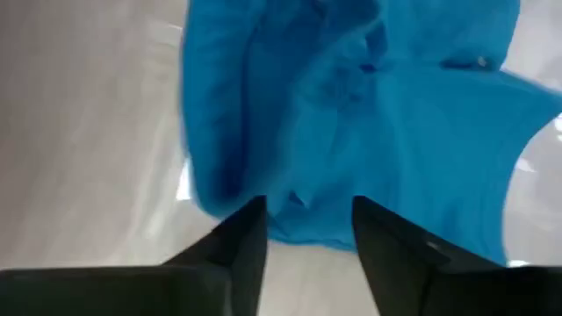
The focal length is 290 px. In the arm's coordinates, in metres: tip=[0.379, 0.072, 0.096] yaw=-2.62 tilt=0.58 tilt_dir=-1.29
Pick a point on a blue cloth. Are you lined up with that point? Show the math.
Blue cloth: at (352, 100)
Where the gripper would land: (278, 215)
Gap right in the picture ~ 0.058 m
Gap up in the picture ~ 0.088 m
Picture right, in the arm's axes = (cos(yaw), sin(yaw)) = (cos(-2.62), sin(-2.62)) = (-0.867, -0.498)
Picture up, in the arm's axes = (-sin(yaw), cos(yaw)) = (0.498, -0.867)
Move = gap right * picture right + gap up * picture up = 0.058 * (-0.867, -0.498) + 0.088 * (0.498, -0.867) = (-0.006, -0.105) m
New position = tip + move = (0.379, 0.072) + (-0.006, -0.105) = (0.373, -0.033) m
Distance to move = sqrt((-0.006)**2 + (-0.105)**2) = 0.105 m
Lined up (within 0.02 m)? 0.105 >= 0.02, so no
